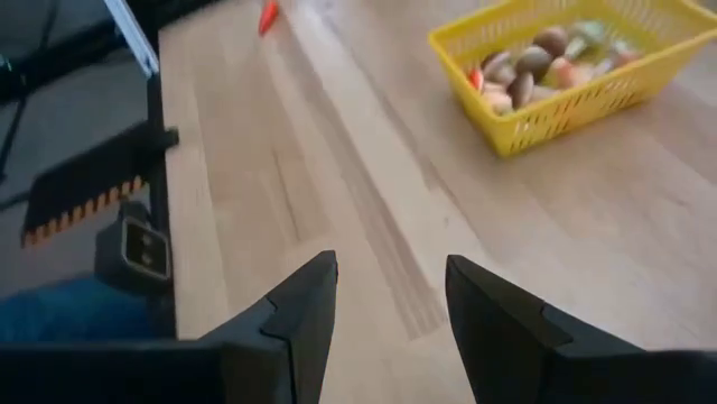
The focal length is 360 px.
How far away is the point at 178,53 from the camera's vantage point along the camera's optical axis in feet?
1.63

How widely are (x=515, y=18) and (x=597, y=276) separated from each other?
0.21 meters

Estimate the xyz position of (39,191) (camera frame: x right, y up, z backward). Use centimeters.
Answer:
(-162.8, 7.3, -182.9)

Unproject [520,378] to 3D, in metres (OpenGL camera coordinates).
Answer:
(0.030, -0.032, -0.067)

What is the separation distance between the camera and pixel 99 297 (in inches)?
25.37

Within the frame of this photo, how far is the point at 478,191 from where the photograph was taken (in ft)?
0.88

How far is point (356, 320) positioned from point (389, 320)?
2.2 cm

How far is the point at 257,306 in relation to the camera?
0.228 feet

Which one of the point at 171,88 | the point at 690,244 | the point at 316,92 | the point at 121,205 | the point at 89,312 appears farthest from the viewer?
the point at 89,312

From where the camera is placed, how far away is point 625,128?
0.26 metres

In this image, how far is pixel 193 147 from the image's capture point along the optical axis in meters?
0.38

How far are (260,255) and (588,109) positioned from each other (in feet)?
0.86

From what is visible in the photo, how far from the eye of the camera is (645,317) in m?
0.20

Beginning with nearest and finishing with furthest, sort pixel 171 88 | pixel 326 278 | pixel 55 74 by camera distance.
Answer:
pixel 326 278 < pixel 171 88 < pixel 55 74

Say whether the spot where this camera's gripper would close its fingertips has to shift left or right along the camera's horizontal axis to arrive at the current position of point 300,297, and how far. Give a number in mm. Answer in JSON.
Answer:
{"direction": "left", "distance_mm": 23}

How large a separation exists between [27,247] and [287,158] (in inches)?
76.33

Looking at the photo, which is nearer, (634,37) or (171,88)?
(634,37)

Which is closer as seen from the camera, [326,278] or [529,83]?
[326,278]

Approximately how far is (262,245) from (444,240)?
14.2 centimetres

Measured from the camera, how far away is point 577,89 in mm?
220

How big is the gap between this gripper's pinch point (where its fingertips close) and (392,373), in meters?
0.14

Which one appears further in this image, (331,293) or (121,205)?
(121,205)

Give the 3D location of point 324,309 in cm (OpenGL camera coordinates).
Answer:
(-0.8, -2.4, -8.3)

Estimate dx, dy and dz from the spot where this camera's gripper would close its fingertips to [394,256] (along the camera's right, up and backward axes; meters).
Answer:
(0.014, -0.017, -0.148)

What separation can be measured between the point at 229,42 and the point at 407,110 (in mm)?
291

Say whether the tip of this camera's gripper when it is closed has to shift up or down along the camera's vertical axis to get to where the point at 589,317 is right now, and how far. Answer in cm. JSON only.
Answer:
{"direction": "down", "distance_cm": 4.5}

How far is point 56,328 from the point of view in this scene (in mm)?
603
